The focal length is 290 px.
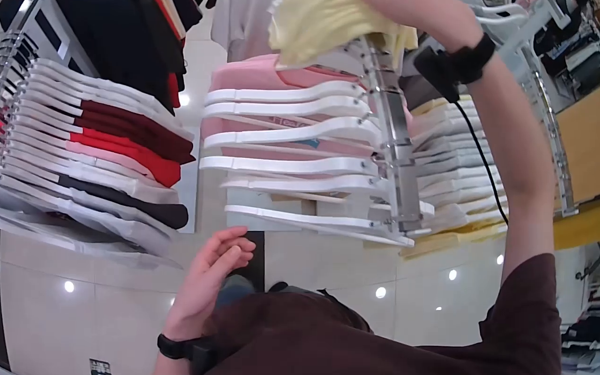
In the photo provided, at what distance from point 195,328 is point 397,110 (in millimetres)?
405

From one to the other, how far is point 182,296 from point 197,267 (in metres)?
0.050

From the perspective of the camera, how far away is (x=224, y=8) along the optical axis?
554mm

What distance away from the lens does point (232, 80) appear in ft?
1.758

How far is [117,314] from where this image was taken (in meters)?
1.358

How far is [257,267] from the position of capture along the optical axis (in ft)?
5.007

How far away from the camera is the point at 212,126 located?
72.2 cm

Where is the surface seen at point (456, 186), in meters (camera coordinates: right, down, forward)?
(0.360, 0.008, 0.594)

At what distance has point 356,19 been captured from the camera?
1.085ft

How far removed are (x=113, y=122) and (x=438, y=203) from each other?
0.696 metres

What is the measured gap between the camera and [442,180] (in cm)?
61.2

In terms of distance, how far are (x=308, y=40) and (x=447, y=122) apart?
41.7 cm

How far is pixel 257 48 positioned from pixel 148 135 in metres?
0.357

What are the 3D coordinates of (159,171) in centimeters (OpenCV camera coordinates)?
(-30.1, -3.0, 57.0)

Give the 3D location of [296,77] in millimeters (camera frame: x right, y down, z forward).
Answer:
(-3, -213, 538)

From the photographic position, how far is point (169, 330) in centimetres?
36.3

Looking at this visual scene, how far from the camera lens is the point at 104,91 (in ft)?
1.393
